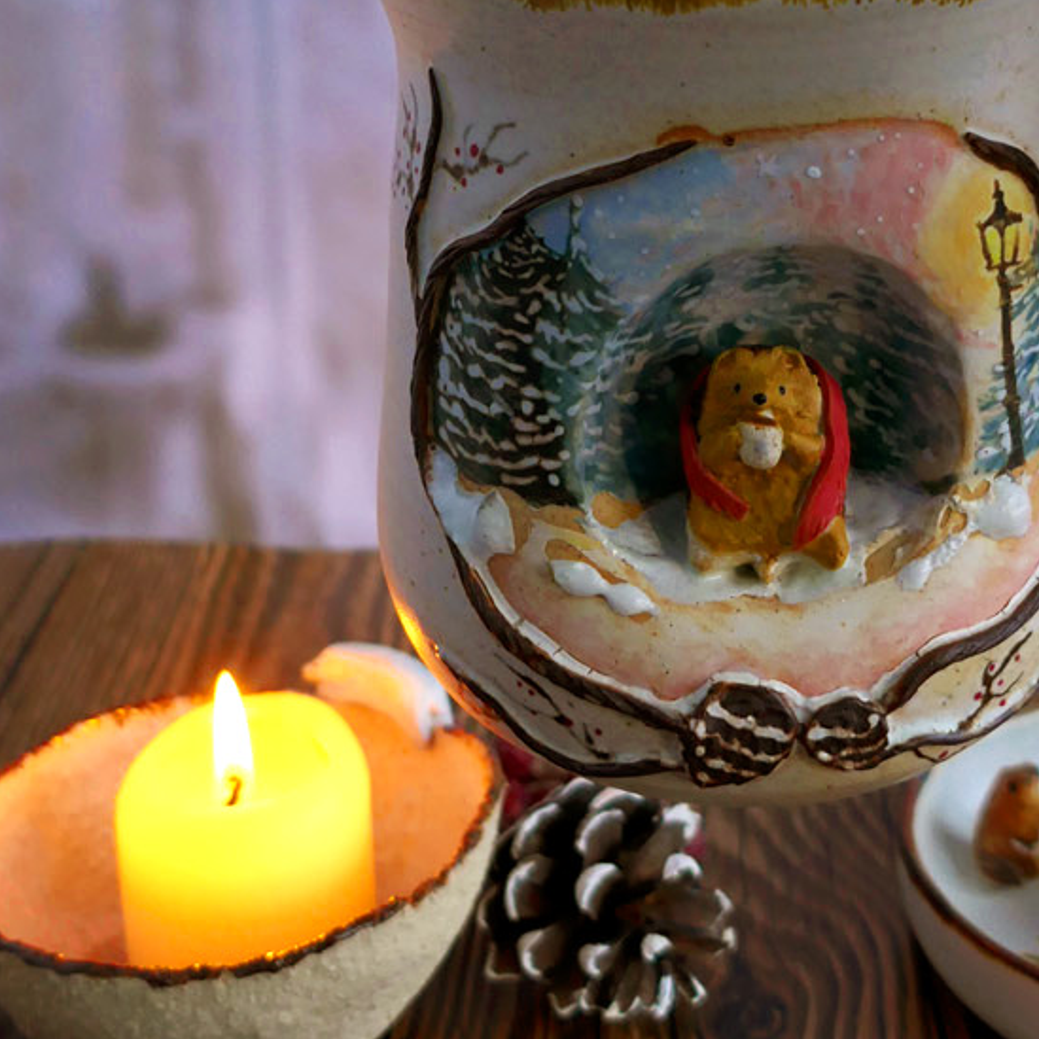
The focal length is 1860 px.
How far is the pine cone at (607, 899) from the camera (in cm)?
35.7
